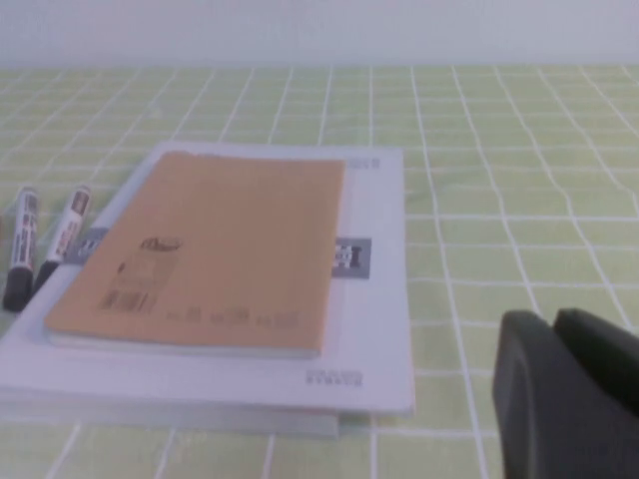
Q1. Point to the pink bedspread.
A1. I can't tell, because I don't see any pink bedspread.

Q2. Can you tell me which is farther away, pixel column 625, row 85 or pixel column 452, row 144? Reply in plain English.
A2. Pixel column 625, row 85 is more distant.

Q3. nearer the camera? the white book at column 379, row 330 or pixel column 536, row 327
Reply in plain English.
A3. Pixel column 536, row 327 sits closer.

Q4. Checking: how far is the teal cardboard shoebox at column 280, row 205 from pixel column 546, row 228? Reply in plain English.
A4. I don't see any teal cardboard shoebox in this image.

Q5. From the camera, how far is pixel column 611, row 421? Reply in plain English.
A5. Depth: 7.4 centimeters.

